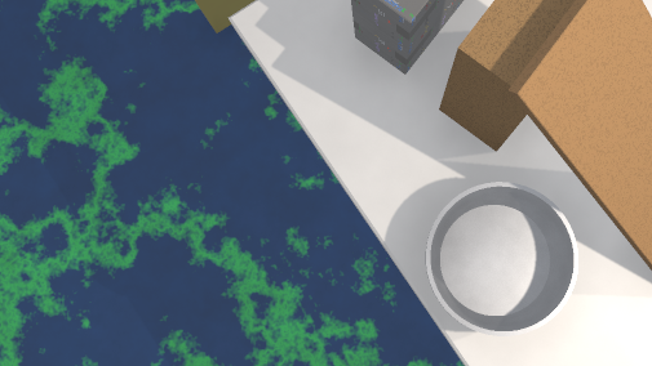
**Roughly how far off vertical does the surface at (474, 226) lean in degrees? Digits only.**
90

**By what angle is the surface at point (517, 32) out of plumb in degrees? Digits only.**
90

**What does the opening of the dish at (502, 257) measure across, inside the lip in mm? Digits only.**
100

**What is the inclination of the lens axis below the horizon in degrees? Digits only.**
82

